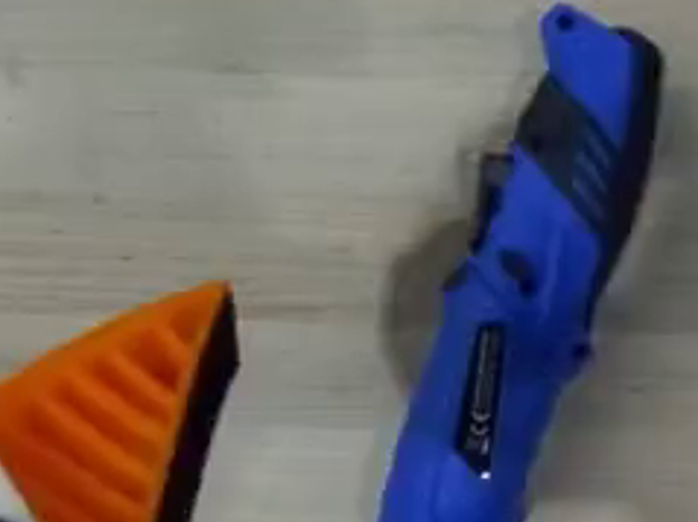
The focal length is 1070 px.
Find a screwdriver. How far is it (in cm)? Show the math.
Location: (512, 374)
Edges: (443, 311), (584, 358)
Span in pixels = √((584 - 443)² + (358 - 311)²) = 149 px
Physical span ≈ 5.2 cm
Depth = focal length · physical span / span in pixels = 1070 · 5.2 / 149 = 37.3 cm
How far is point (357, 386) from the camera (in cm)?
39.7
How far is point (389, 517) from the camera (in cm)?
36.1
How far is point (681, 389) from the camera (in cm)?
39.1
